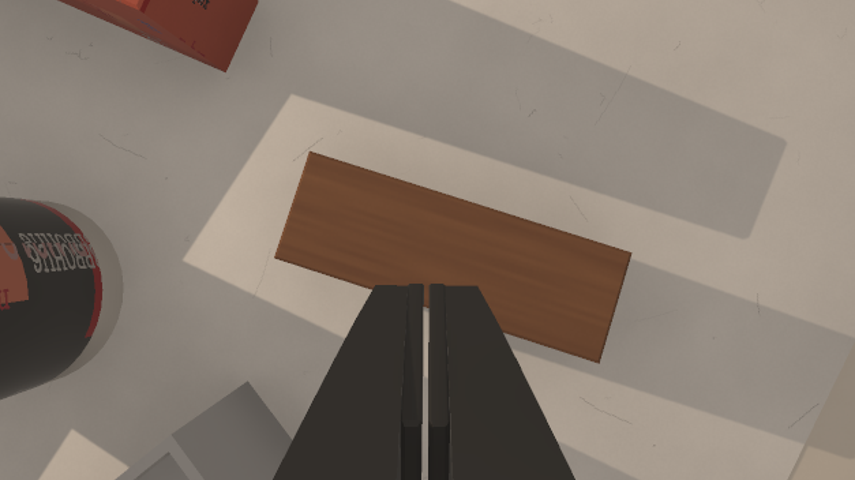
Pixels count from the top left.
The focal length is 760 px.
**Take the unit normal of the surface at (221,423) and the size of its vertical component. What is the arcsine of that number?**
~0 deg

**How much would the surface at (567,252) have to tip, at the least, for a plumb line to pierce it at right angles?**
~0 deg

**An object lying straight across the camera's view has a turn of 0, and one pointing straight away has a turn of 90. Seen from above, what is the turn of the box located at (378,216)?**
~18 deg

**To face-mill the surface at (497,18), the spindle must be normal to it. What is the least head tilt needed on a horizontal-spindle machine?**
~90 deg

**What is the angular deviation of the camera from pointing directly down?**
~2 deg

